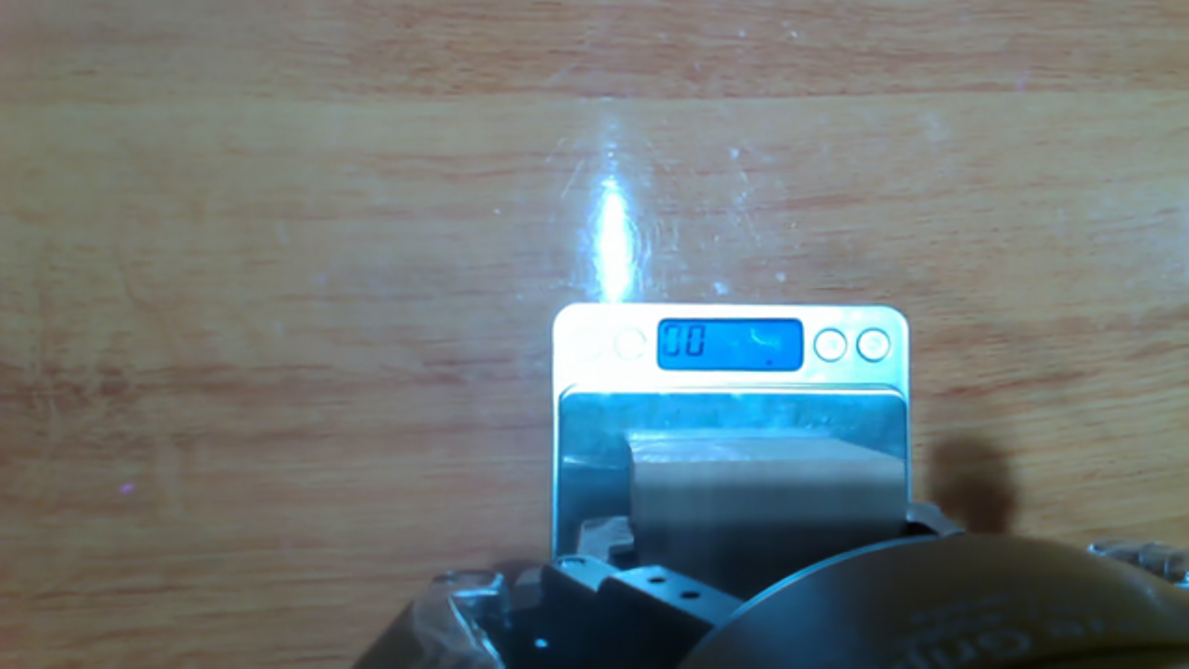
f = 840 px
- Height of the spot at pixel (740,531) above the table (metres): 0.093
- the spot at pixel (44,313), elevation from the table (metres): 0.000
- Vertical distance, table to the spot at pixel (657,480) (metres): 0.091
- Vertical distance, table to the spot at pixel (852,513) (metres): 0.092
